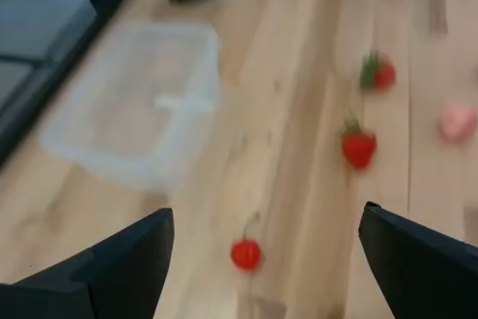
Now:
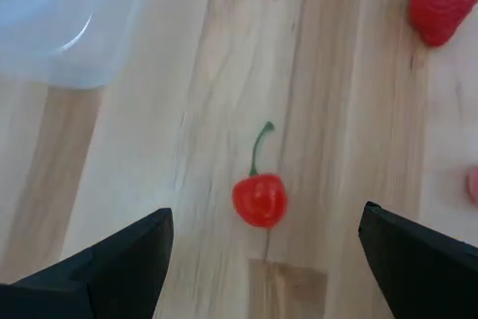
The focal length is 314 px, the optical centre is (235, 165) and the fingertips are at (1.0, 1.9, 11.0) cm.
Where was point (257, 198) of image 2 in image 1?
[242, 252]
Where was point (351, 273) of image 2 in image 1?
[302, 307]
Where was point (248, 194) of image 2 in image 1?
[238, 249]
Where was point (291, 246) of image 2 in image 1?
[265, 286]
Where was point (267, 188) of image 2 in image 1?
[248, 246]
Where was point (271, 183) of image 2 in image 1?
[252, 244]
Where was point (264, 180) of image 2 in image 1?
[247, 242]
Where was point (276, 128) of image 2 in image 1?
[261, 217]
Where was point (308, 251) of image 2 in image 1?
[275, 291]
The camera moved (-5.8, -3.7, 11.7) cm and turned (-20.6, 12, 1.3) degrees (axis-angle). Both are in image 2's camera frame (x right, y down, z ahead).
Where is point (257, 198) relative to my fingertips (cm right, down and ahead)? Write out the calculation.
Same point in image 1: (242, 252)
Lens distortion: small
With the camera's turn undone = (242, 252) rotated by (20.6, -12, -1.3) degrees = (176, 138)
Shift in x = 176 - 257 = -81 px
Pixels from centre = 176 - 235 = -59 px
Depth = (focal length * move right - pixels from centre * move ahead) / shift = (314 * (-5.8) - (-59) * 11.7) / (-81) = (-1821.2 - (-690.3)) / (-81) = -1130.9 / (-81) = 14.0 cm
Right of the camera = (x - centre x) * depth / focal length = (257 - 235) * 14.0 / 314 = 1.0 cm
Down from the camera = (y - centre y) * depth / focal length = (198 - 165) * 14.0 / 314 = 1.5 cm
From the fingertips = (right, down, depth) - fingertips = (1.0, 1.5, 14.0) - (1.0, 1.9, 11.0) = (0.0, -0.4, 3.0) cm
Would the fingertips close on that exact spot? no
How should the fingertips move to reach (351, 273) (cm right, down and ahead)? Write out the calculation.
Same point in image 1: (302, 307)
Lens distortion: small
With the camera's turn undone = (302, 307) rotated by (20.6, -12, -1.3) degrees = (233, 183)
Shift in x = 233 - 351 = -118 px
Pixels from centre = 233 - 235 = -2 px
Depth = (focal length * move right - pixels from centre * move ahead) / shift = (314 * (-5.8) - (-2) * 11.7) / (-118) = (-1821.2 - (-23.4)) / (-118) = -1797.8 / (-118) = 15.2 cm
Right of the camera = (x - centre x) * depth / focal length = (351 - 235) * 15.2 / 314 = 5.6 cm
Down from the camera = (y - centre y) * depth / focal length = (273 - 165) * 15.2 / 314 = 5.2 cm
From the fingertips = (right, down, depth) - fingertips = (5.6, 5.2, 15.2) - (1.0, 1.9, 11.0) = (4.6, 3.3, 4.2) cm
Would the fingertips close on that exact spot? no
